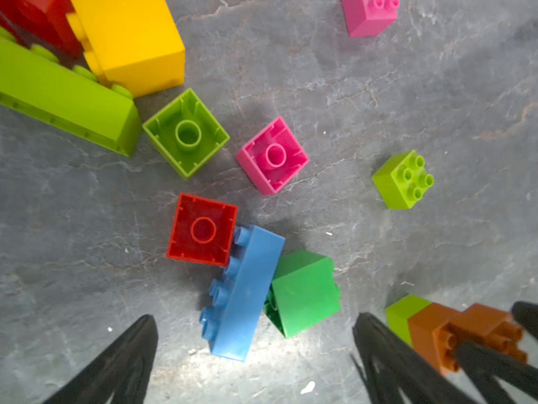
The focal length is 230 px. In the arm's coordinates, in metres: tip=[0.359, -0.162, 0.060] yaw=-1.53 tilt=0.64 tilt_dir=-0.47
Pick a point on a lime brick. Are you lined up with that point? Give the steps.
Lime brick: pixel (410, 305)
Where the gripper would land if lowered vertically: (238, 309)
Gap right in the image ≈ 0.150 m
Gap up in the image ≈ -0.020 m
Image right, in the arm's axes = (cos(yaw), sin(yaw)) = (cos(-1.53), sin(-1.53)) = (0.041, -0.999)
Image up, in the arm's axes = (-sin(yaw), cos(yaw)) = (0.999, 0.041)
Move = gap right * image right + gap up * image up = 0.150 * (0.041, -0.999) + (-0.020) * (0.999, 0.041) = (-0.014, -0.151) m
Goal = tip + move = (0.359, -0.162) + (-0.014, -0.151) = (0.345, -0.313) m
Length of the move = sqrt((-0.014)^2 + (-0.151)^2) = 0.152 m
Lined up (within 0.02 m)? 0.152 >= 0.02, so no
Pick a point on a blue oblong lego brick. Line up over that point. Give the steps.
Blue oblong lego brick: pixel (239, 293)
Where the gripper would land if lowered vertically: (238, 309)
Gap right in the image ≈ 0.001 m
Gap up in the image ≈ 0.007 m
Image right, in the arm's axes = (cos(yaw), sin(yaw)) = (cos(-1.53), sin(-1.53)) = (0.041, -0.999)
Image up, in the arm's axes = (-sin(yaw), cos(yaw)) = (0.999, 0.041)
Move = gap right * image right + gap up * image up = 0.001 * (0.041, -0.999) + 0.007 * (0.999, 0.041) = (0.007, -0.001) m
Goal = tip + move = (0.359, -0.162) + (0.007, -0.001) = (0.366, -0.163) m
Length of the move = sqrt(0.007^2 + (-0.001)^2) = 0.007 m
Lined up before moving (within 0.02 m)? 0.007 < 0.02, so yes
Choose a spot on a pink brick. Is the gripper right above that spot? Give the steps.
Pink brick: pixel (369, 15)
Where the gripper would land if lowered vertically: (238, 309)
Gap right in the image ≈ 0.099 m
Gap up in the image ≈ 0.184 m
Image right, in the arm's axes = (cos(yaw), sin(yaw)) = (cos(-1.53), sin(-1.53)) = (0.041, -0.999)
Image up, in the arm's axes = (-sin(yaw), cos(yaw)) = (0.999, 0.041)
Move = gap right * image right + gap up * image up = 0.099 * (0.041, -0.999) + 0.184 * (0.999, 0.041) = (0.188, -0.091) m
Goal = tip + move = (0.359, -0.162) + (0.188, -0.091) = (0.547, -0.253) m
Length of the move = sqrt(0.188^2 + (-0.091)^2) = 0.209 m
Lined up (within 0.02 m)? 0.209 >= 0.02, so no
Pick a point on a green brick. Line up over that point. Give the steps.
Green brick: pixel (186, 132)
Where the gripper would land if lowered vertically: (238, 309)
Gap right in the image ≈ -0.027 m
Gap up in the image ≈ 0.089 m
Image right, in the arm's axes = (cos(yaw), sin(yaw)) = (cos(-1.53), sin(-1.53)) = (0.041, -0.999)
Image up, in the arm's axes = (-sin(yaw), cos(yaw)) = (0.999, 0.041)
Move = gap right * image right + gap up * image up = -0.027 * (0.041, -0.999) + 0.089 * (0.999, 0.041) = (0.088, 0.031) m
Goal = tip + move = (0.359, -0.162) + (0.088, 0.031) = (0.447, -0.131) m
Length of the move = sqrt(0.088^2 + 0.031^2) = 0.093 m
Lined up before moving (within 0.02 m)? 0.093 >= 0.02, so no
